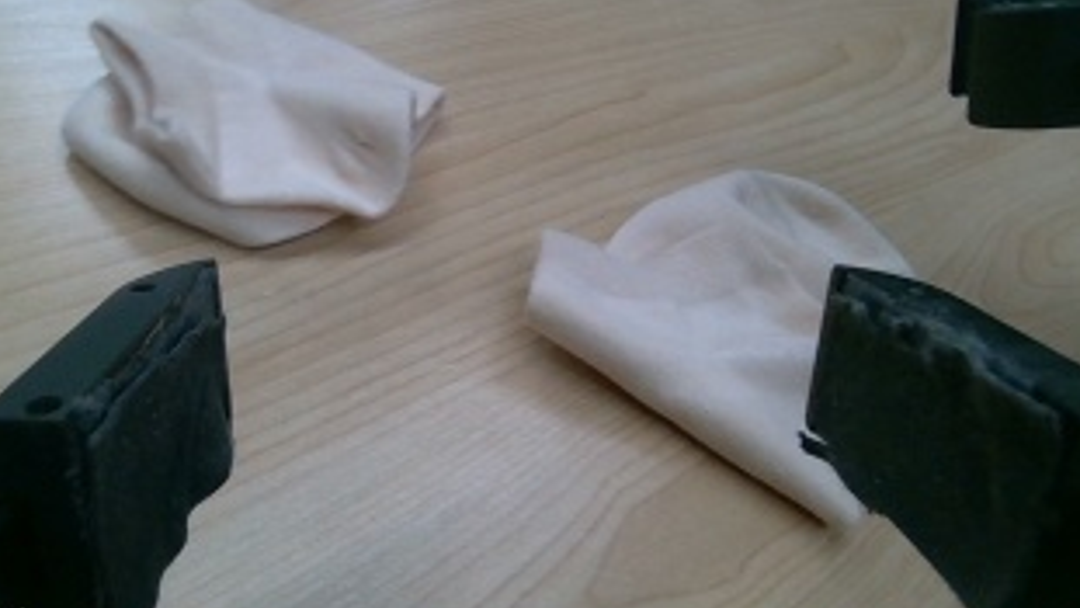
What would you say the width of the cloth at (248,123) is (centimetres)? No need to be exact.

9 centimetres

